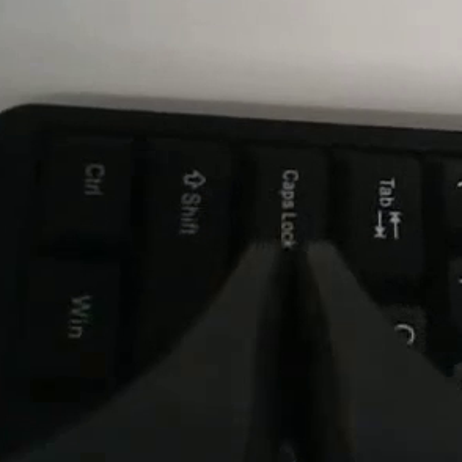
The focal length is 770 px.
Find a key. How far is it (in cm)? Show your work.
Pixel: (384, 241)
Edge pixels: (380, 156), (385, 285)
Span in pixels = √((385 - 380)² + (285 - 156)²) = 129 px
Real span ≈ 2.5 cm
Distance = focal length × real span / span in pixels = 770 × 2.5 / 129 = 14.9 cm
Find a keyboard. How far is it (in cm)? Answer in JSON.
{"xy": [98, 228], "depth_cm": 14.3}
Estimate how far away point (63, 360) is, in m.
0.135
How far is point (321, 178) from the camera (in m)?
0.150
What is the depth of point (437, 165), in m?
0.155
